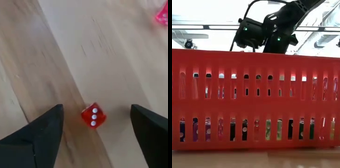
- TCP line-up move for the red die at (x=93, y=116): left by 0.5 centimetres / down by 0.0 centimetres
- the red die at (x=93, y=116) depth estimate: 10.2 centimetres
